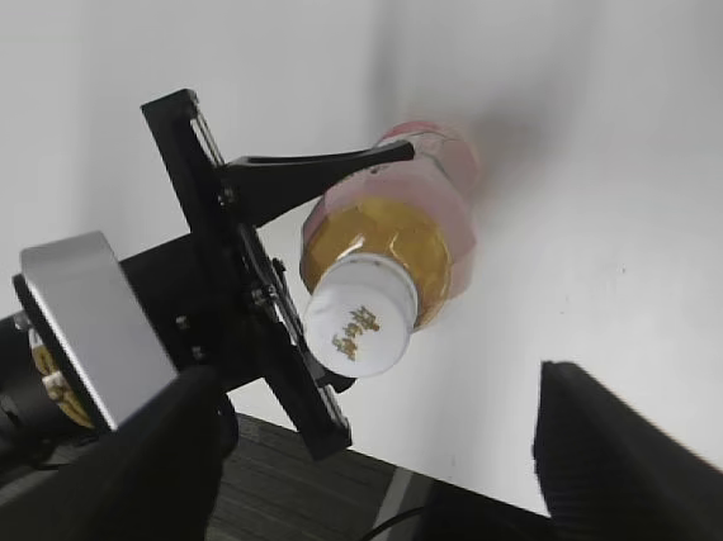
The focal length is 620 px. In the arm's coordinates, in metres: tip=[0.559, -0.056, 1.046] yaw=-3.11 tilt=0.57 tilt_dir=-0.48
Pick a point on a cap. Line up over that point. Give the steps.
Cap: pixel (362, 324)
Spot straight below the gripper: (602, 257)
Error right in the image ≈ -0.027 m
Error up in the image ≈ 0.006 m, after correcting for the viewing angle (in raw pixels, the point is below the landing spot)
Image right, in the arm's axes = (cos(yaw), sin(yaw)) = (cos(-3.11), sin(-3.11)) = (-1.000, -0.032)
Image up, in the arm's axes = (-sin(yaw), cos(yaw)) = (0.032, -1.000)
Move = error right · image right + error up · image up = -0.027 · (-1.000, -0.032) + 0.006 · (0.032, -1.000) = (0.027, -0.005) m
New position = tip + move = (0.559, -0.056) + (0.027, -0.005) = (0.586, -0.061) m
Length of the move = √(0.027² + (-0.005)²) = 0.027 m
Lined up before moving (within 0.02 m)? 0.027 ≥ 0.02, so no
